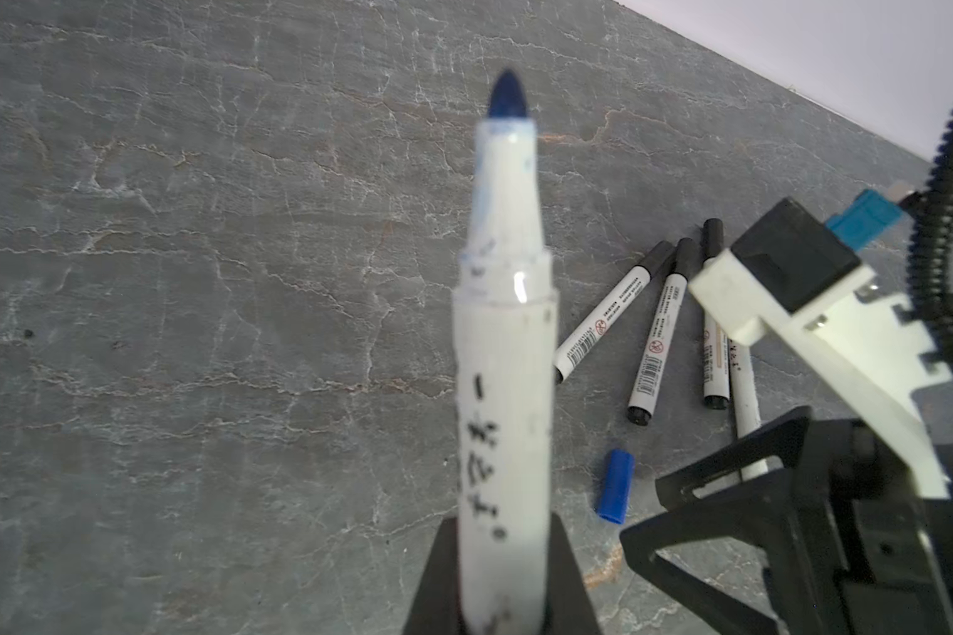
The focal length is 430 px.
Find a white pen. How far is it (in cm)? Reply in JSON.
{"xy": [492, 508], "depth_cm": 5.4}
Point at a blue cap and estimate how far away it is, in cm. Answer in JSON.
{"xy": [617, 482], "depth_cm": 23.0}
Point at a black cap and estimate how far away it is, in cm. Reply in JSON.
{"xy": [659, 255], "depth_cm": 29.5}
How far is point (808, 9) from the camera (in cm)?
40.9
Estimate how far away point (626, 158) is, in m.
0.33
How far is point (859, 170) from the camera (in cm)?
44.0
